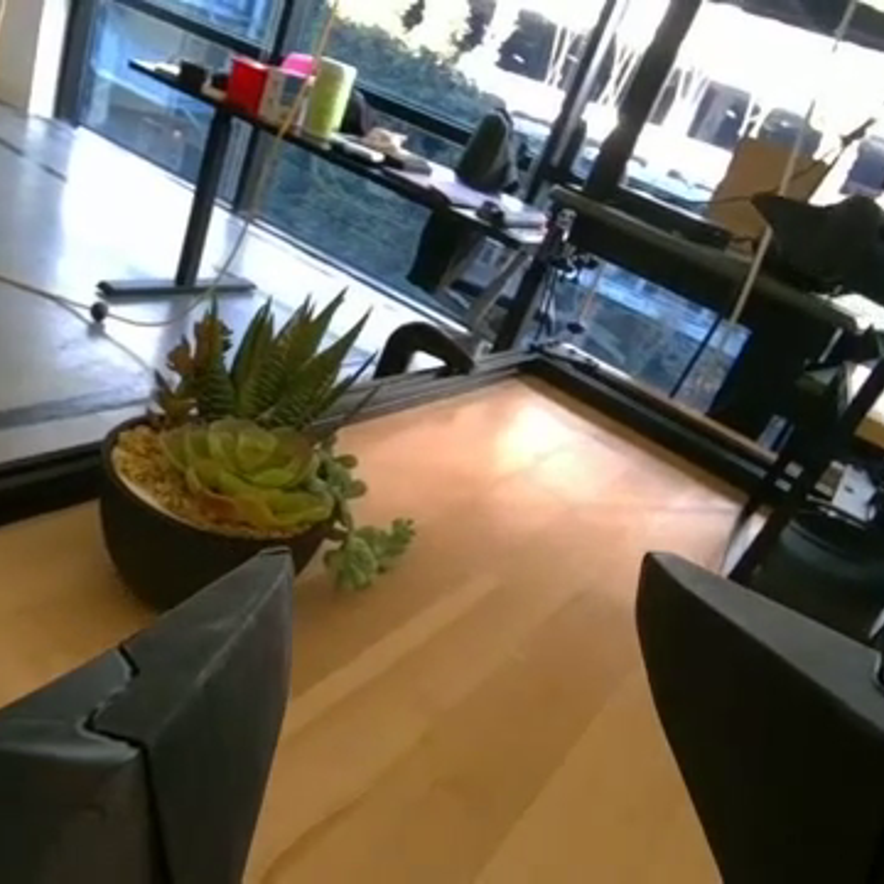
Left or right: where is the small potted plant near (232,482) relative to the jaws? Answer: left
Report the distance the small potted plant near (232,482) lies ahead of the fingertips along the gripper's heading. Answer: approximately 0.181 meters
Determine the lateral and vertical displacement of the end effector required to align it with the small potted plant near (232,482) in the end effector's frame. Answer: 0.066 meters to the left and 0.059 meters down
